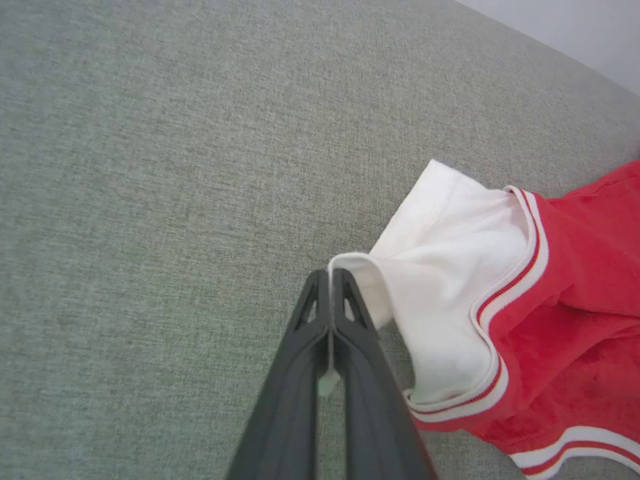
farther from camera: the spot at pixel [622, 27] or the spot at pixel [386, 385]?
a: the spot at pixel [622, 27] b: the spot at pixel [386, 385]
a
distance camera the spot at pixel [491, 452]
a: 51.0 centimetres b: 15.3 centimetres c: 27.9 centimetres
b
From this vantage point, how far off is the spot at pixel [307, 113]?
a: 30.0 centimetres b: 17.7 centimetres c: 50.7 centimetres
b
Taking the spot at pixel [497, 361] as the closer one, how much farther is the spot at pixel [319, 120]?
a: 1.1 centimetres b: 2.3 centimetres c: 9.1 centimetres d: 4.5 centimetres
d
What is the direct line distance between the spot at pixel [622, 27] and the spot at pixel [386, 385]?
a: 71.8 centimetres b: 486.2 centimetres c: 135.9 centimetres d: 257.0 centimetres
a
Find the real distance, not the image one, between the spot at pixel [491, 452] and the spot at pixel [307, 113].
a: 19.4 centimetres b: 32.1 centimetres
a
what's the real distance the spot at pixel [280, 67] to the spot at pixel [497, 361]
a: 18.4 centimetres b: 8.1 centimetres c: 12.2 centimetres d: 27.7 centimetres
a
